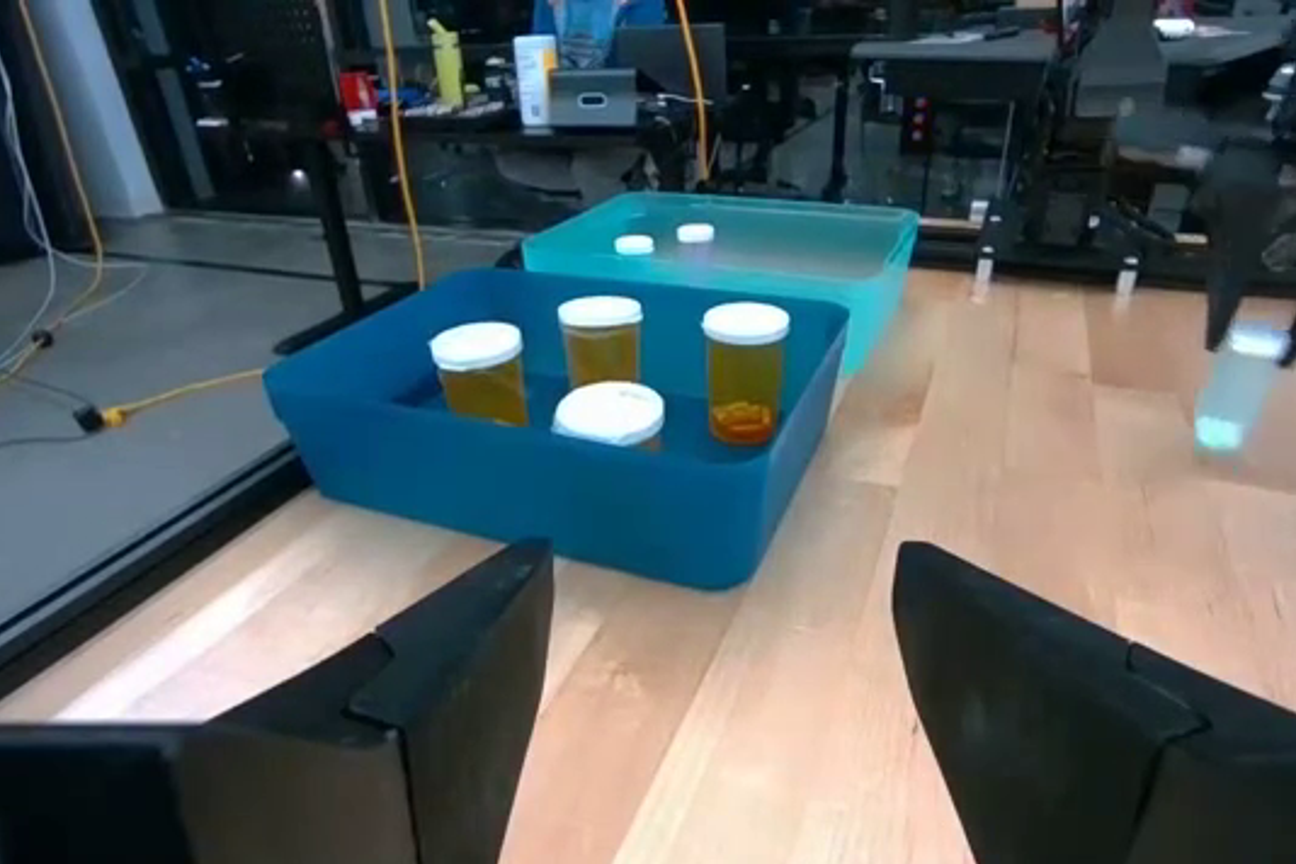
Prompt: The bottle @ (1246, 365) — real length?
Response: approximately 2.6 inches

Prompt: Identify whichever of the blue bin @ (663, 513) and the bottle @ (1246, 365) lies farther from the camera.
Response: the bottle

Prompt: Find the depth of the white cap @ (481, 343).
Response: approximately 15.5 inches

